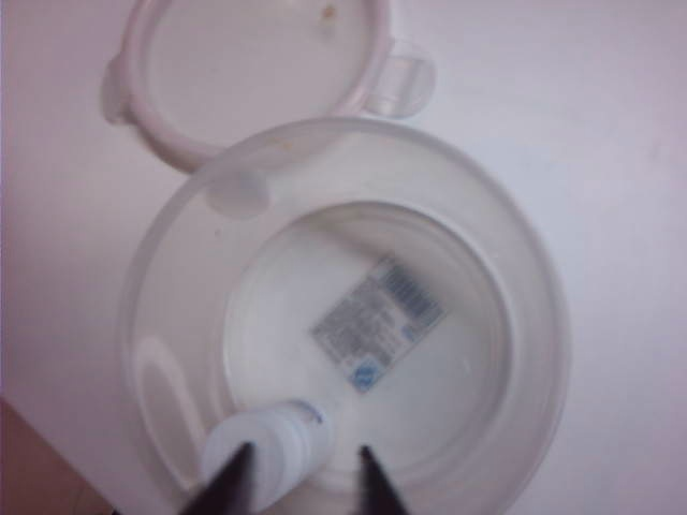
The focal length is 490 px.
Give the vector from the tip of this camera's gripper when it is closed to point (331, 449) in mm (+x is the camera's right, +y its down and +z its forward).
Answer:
(0, 52, 131)

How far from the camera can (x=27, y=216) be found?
0.296 meters

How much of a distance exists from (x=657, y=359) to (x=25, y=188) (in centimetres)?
35.5

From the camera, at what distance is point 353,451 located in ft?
0.754

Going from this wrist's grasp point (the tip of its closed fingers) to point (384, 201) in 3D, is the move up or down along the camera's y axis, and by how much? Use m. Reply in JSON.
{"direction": "up", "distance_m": 0.066}

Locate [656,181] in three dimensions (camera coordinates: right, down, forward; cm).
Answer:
(14.3, -3.5, 22.9)

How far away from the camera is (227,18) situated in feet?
0.971

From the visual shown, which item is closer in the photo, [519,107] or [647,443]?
[647,443]

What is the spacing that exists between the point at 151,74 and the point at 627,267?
11.13 inches

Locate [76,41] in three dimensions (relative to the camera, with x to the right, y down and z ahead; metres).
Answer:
(-0.177, -0.139, 0.318)

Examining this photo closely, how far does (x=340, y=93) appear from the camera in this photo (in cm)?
27.1

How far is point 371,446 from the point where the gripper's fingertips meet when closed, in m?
0.144

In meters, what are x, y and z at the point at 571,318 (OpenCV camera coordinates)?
(0.102, 0.028, 0.224)

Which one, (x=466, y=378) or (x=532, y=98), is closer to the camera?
(x=466, y=378)

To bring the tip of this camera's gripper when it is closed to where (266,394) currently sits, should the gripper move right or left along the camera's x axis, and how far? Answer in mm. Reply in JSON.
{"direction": "left", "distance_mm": 33}

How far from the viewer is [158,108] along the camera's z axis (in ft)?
0.961

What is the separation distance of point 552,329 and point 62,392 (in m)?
0.255

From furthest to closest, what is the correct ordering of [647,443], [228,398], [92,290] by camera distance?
[92,290], [228,398], [647,443]

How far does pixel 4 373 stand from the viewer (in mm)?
277

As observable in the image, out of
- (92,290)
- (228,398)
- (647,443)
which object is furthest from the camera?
(92,290)

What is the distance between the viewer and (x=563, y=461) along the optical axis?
21.3cm

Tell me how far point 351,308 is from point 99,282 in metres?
0.146

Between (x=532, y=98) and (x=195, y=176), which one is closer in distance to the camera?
(x=532, y=98)

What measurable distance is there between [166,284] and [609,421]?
8.92 inches

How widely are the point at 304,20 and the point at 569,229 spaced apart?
7.39 inches

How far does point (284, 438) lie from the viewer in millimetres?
174

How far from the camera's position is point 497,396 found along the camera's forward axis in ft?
0.730
